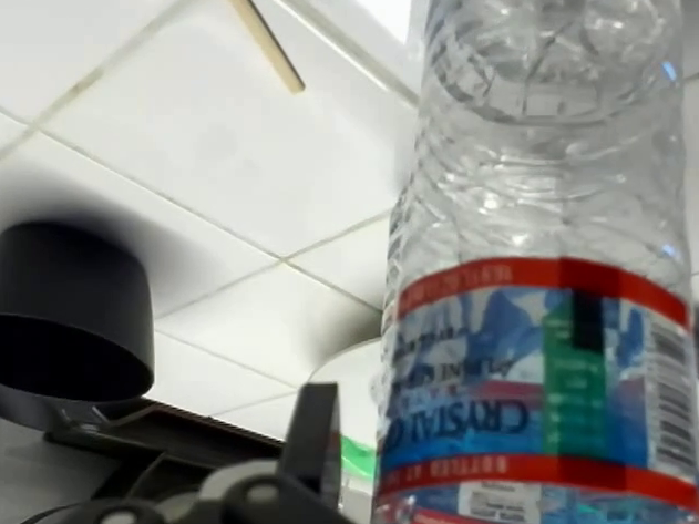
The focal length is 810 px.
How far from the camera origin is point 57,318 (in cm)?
31.3

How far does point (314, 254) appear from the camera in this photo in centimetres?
34.4

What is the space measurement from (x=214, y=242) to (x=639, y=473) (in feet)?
0.797

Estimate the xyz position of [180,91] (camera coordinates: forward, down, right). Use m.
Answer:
(0.264, -0.053, -0.053)

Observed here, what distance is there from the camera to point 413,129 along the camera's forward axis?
26.8 cm

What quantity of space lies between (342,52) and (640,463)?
0.157m

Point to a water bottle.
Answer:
(541, 380)

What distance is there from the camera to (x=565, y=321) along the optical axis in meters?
0.134

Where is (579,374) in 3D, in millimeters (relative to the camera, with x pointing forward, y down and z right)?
(131, 19, 38)

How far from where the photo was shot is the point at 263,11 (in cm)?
23.3

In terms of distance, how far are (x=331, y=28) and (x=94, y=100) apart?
3.43 inches

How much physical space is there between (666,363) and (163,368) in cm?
37.4

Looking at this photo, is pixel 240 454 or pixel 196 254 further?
pixel 240 454

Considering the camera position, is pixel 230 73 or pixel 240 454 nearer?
pixel 230 73

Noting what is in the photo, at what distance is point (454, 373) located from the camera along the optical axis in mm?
138

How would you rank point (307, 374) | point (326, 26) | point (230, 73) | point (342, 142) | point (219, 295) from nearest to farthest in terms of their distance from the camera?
point (326, 26) → point (230, 73) → point (342, 142) → point (219, 295) → point (307, 374)

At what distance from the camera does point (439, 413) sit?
0.451ft

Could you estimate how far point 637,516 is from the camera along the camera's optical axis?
0.124 metres
